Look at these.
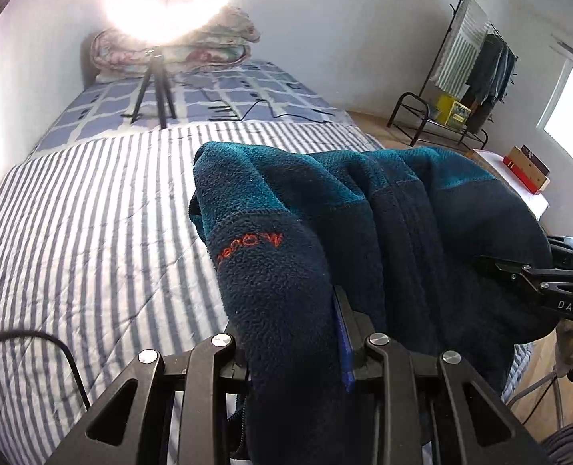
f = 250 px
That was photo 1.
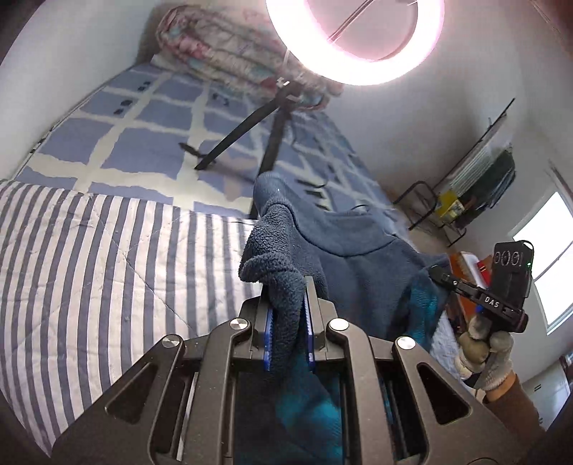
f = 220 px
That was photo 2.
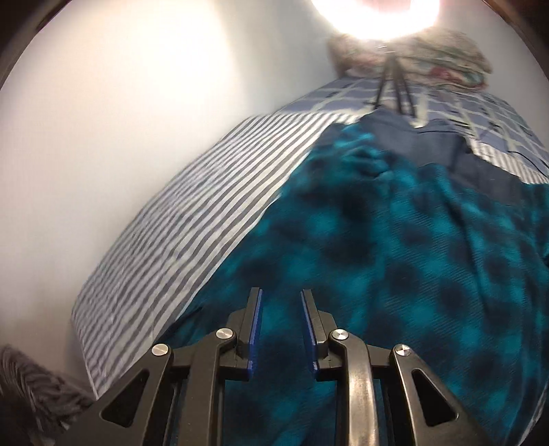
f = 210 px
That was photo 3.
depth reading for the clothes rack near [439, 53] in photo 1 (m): 1.26
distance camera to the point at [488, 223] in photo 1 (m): 0.14
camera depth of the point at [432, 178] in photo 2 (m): 1.96
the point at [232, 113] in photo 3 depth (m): 0.48
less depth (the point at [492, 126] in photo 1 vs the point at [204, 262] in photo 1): point at [204, 262] in photo 1
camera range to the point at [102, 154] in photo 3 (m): 0.28
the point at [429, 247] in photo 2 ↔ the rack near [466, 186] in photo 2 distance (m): 0.78
